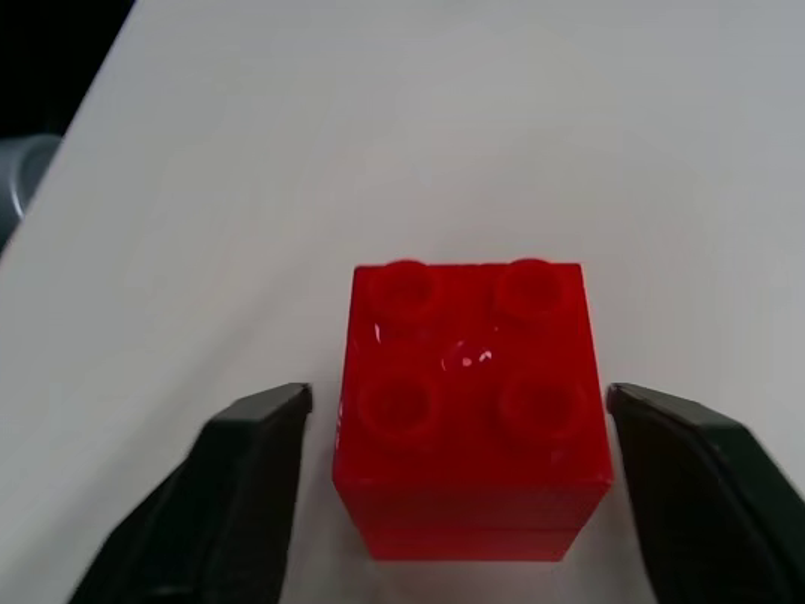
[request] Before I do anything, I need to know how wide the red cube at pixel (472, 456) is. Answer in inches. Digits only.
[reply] 1.4
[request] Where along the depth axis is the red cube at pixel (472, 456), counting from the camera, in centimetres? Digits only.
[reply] 7.6
